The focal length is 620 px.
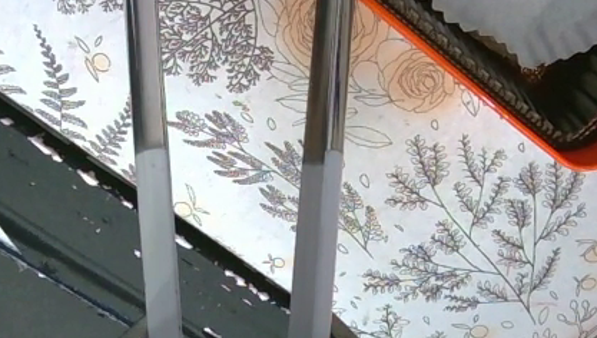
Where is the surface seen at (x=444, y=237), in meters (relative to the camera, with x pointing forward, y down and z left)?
(0.284, 0.031, -0.065)

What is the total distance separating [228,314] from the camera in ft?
1.000

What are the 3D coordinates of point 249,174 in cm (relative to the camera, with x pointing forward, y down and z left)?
(26.8, 0.3, 2.1)

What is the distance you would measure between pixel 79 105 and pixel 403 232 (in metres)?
0.151

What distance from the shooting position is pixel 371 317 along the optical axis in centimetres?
30.7

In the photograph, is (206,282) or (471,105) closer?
(471,105)

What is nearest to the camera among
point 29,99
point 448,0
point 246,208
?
point 448,0

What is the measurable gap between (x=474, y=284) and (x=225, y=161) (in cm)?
13.2

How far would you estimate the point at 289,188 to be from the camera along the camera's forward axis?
272mm

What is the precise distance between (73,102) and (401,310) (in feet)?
0.592

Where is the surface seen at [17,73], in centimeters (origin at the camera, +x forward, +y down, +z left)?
(24.6, -3.8, 11.3)

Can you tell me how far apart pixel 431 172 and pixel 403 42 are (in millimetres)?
58

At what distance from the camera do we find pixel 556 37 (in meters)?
0.227

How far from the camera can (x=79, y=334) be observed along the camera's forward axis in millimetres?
310

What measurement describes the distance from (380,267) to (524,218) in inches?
2.62

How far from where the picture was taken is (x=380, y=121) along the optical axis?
0.844 ft

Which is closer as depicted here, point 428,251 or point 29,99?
point 29,99

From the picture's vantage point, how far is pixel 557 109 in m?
0.222

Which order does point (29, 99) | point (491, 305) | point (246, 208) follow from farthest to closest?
point (491, 305), point (246, 208), point (29, 99)

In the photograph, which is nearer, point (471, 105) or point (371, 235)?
point (471, 105)

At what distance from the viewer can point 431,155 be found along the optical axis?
10.41 inches

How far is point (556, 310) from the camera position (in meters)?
0.305

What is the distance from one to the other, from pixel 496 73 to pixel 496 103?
0.061 ft
